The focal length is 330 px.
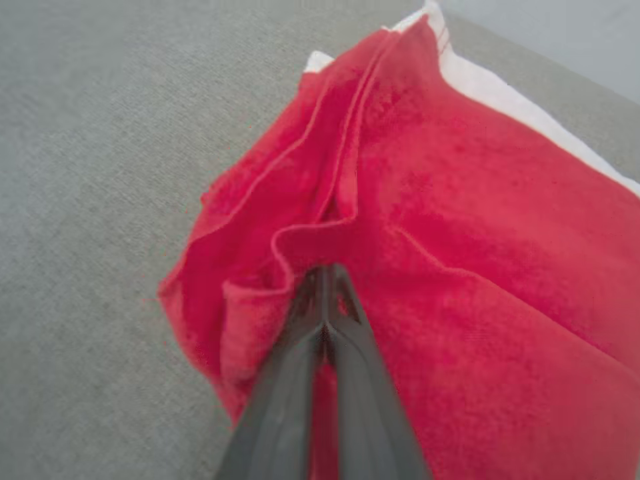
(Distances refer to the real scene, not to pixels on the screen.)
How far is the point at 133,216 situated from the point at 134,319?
48mm

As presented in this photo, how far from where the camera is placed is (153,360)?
127 millimetres

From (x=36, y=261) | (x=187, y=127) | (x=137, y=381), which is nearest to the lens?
(x=137, y=381)

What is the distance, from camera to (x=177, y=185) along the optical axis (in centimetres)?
16.0

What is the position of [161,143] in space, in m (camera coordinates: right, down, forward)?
(-0.081, -0.049, 0.172)

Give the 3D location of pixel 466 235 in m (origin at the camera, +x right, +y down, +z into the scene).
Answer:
(0.064, -0.002, 0.139)

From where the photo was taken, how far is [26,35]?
8.67 inches

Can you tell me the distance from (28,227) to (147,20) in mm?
156

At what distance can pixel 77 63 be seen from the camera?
0.203m

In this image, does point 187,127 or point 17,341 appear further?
point 187,127

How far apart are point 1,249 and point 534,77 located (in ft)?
1.053

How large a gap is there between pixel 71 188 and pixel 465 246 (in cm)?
18.6

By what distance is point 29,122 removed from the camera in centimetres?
18.2

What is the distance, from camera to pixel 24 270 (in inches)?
5.73

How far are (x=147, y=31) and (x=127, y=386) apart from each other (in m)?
0.214

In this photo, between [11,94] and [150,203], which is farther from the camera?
[11,94]

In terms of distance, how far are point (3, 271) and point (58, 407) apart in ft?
0.224

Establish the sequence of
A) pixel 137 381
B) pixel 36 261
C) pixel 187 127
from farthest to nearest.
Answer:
pixel 187 127 → pixel 36 261 → pixel 137 381

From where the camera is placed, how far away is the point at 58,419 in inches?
4.77

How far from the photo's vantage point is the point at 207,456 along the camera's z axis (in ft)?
0.367

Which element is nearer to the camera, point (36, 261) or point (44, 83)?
point (36, 261)

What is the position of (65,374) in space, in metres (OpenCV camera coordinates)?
(-0.101, 0.053, 0.127)

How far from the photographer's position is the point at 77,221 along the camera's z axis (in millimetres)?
154
